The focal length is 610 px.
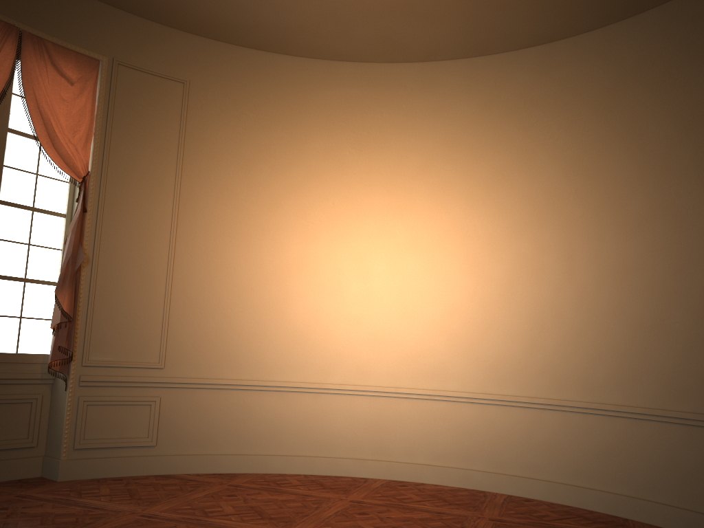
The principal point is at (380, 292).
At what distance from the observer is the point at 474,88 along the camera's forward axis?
617 cm

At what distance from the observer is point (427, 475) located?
5.84 meters

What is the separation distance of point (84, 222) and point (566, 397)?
452 centimetres

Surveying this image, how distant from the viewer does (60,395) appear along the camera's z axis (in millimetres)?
5294

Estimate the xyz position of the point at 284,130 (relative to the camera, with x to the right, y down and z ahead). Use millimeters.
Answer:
(-989, -1670, 6289)

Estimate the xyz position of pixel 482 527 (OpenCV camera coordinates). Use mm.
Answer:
(735, 1695, 4389)

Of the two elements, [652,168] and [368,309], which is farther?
[368,309]

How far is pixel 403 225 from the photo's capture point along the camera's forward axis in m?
6.21

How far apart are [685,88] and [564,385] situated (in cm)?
265

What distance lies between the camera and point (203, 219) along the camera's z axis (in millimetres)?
5961

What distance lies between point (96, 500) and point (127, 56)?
3929mm

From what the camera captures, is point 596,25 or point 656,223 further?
point 596,25

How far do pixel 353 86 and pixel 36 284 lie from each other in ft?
11.8

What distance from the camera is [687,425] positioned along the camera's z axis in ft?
15.2

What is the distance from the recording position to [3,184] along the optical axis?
16.7 feet

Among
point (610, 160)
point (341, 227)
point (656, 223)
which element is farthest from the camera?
point (341, 227)

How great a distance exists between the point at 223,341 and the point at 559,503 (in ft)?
11.3

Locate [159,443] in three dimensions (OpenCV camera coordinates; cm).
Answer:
(-204, 140, 564)

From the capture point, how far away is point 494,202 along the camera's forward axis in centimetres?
595

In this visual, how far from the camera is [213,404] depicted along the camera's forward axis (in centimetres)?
587

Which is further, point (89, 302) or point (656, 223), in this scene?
point (89, 302)

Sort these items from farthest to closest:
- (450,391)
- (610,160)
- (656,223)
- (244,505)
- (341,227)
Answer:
1. (341,227)
2. (450,391)
3. (610,160)
4. (656,223)
5. (244,505)

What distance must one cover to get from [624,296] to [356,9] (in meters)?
3.44
